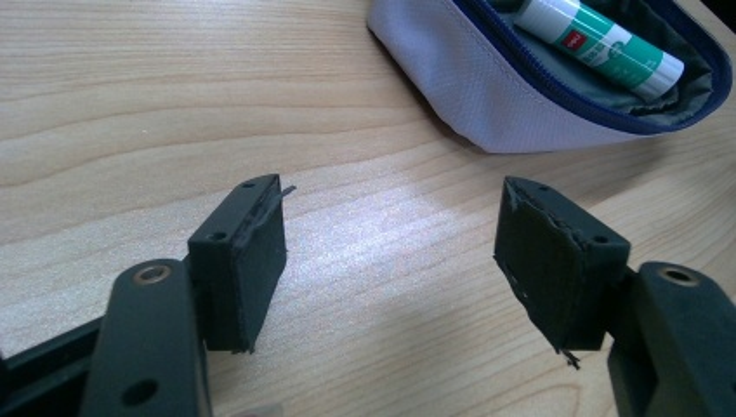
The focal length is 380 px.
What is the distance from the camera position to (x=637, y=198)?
196 millimetres

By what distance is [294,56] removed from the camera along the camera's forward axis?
0.500 feet

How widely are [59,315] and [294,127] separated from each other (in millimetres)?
85

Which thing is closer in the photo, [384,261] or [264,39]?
[384,261]

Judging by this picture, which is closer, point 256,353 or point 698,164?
point 256,353

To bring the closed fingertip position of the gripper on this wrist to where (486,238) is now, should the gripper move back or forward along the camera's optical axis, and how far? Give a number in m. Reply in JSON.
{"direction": "forward", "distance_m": 0.035}

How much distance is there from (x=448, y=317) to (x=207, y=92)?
0.110 meters

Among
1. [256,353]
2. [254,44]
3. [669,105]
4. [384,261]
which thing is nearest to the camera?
[256,353]

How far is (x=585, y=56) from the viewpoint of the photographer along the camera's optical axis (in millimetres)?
219

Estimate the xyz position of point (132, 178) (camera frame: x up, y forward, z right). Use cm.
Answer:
(0.9, 10.5, -6.6)

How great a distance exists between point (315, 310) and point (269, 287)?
0.024 meters

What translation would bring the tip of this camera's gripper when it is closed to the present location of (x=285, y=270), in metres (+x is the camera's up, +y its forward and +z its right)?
(-0.022, 0.001, -0.029)

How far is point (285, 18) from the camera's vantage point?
162 millimetres

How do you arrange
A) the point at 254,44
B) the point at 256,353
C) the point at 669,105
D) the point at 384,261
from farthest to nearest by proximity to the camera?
the point at 669,105
the point at 254,44
the point at 384,261
the point at 256,353

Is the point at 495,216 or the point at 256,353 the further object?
the point at 495,216

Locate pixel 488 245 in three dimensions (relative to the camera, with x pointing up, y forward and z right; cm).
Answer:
(-1.4, 14.2, 4.5)

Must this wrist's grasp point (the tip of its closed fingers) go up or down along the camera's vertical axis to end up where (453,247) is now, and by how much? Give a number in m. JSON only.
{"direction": "down", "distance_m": 0.019}

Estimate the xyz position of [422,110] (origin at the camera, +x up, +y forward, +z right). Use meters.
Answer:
(0.043, 0.166, 0.024)

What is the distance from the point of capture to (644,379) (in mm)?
60

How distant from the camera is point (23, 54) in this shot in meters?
0.111

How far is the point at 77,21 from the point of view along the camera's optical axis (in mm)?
123

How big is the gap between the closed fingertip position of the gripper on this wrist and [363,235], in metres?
0.022

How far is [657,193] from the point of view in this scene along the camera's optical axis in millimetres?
206

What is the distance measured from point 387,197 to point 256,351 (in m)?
0.067

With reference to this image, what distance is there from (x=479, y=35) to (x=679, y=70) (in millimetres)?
163

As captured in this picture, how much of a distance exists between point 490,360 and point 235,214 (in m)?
0.091

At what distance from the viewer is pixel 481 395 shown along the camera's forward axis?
11.2cm
